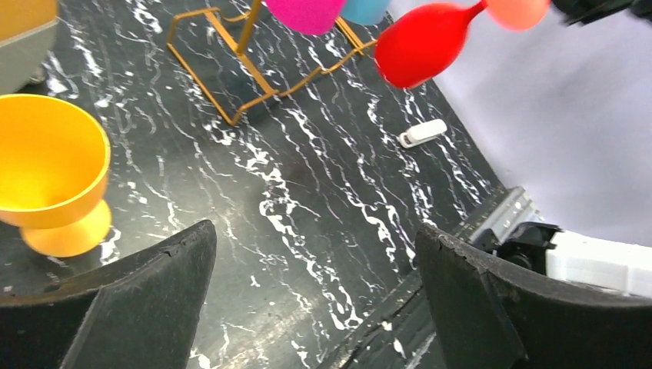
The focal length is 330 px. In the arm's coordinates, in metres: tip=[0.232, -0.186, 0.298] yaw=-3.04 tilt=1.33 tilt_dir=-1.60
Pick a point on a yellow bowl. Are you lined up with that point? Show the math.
Yellow bowl: pixel (55, 149)
Spot straight below the gripper: (196, 291)
Error right in the picture ≈ -0.143 m
Error up in the picture ≈ 0.090 m
Picture right, in the arm's axes = (cos(yaw), sin(yaw)) = (cos(-3.04), sin(-3.04)) = (-0.995, -0.101)
Picture up, in the arm's axes = (-sin(yaw), cos(yaw)) = (0.101, -0.995)
Move = error right × picture right + error up × picture up = -0.143 × (-0.995, -0.101) + 0.090 × (0.101, -0.995) = (0.151, -0.075) m
New position = tip + move = (0.232, -0.186) + (0.151, -0.075) = (0.383, -0.261) m
Length of the move = √(0.151² + (-0.075)²) = 0.169 m
Lined up (within 0.02 m)? 0.169 ≥ 0.02, so no
